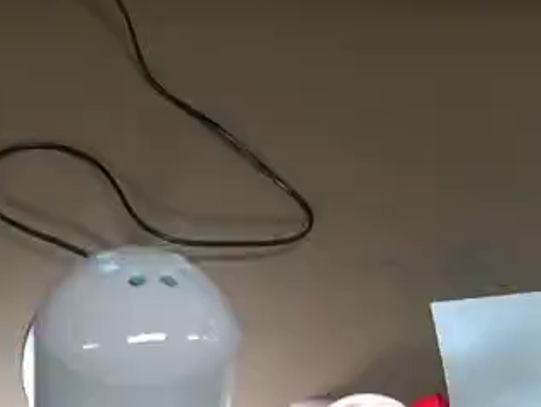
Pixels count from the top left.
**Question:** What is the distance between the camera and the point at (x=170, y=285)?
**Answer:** 0.155 meters

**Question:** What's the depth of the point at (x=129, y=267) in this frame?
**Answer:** 0.158 meters

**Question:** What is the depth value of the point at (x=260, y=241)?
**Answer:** 0.541 meters

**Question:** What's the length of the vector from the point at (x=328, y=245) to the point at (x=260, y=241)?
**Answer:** 0.058 meters

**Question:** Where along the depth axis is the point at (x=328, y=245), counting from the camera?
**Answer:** 0.557 meters

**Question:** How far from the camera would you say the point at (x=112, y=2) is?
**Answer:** 0.565 meters

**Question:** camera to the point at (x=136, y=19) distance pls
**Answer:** 0.567 meters

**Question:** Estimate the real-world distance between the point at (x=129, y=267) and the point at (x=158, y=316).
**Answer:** 0.016 meters

